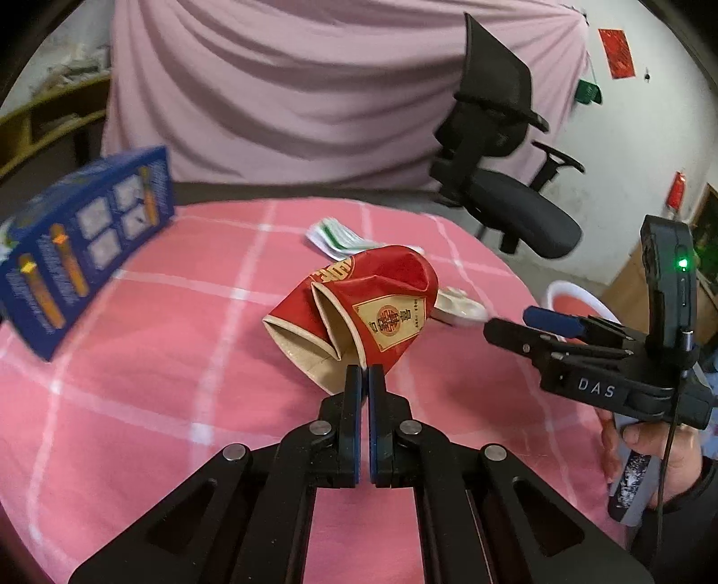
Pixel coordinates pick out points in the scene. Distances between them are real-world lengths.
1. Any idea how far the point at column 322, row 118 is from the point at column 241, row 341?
The real-world distance between the point at column 322, row 118 and the point at column 241, row 341 is approximately 90.6 cm.
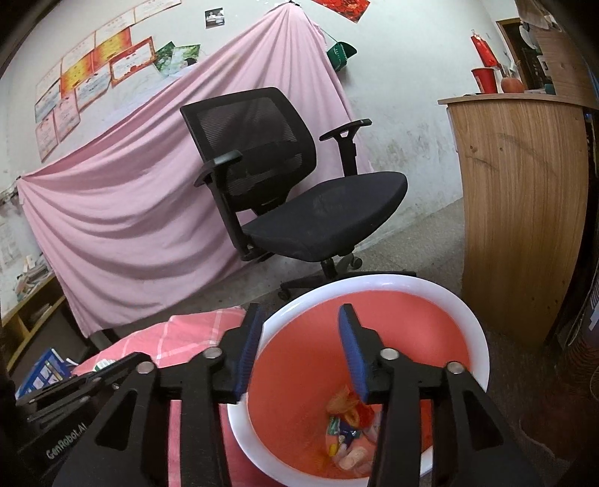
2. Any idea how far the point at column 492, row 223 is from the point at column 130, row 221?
The real-world distance between the point at column 492, row 223 and the point at column 130, row 221 is approximately 137.1 cm.
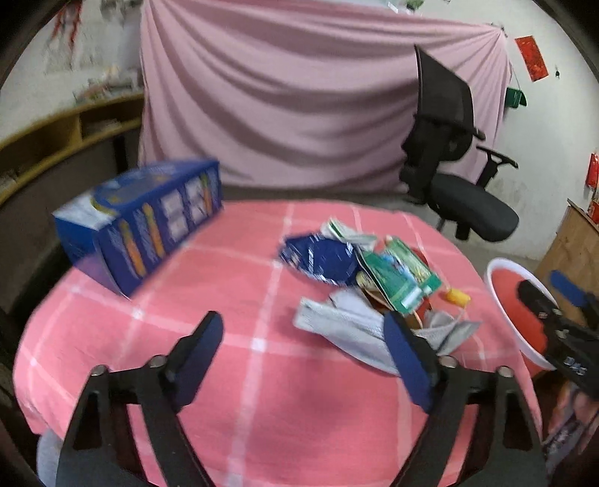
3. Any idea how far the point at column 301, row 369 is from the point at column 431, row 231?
The real-world distance between the point at column 301, row 369 and the point at column 431, row 231 is approximately 35.1 cm.
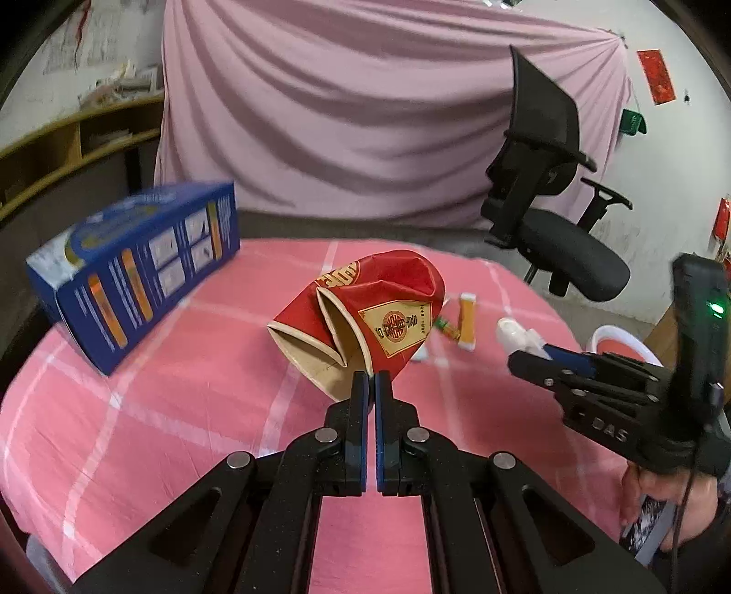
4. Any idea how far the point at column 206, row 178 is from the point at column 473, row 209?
The real-world distance between the point at column 206, row 178 and the point at column 473, row 209 is approximately 103.0 cm.
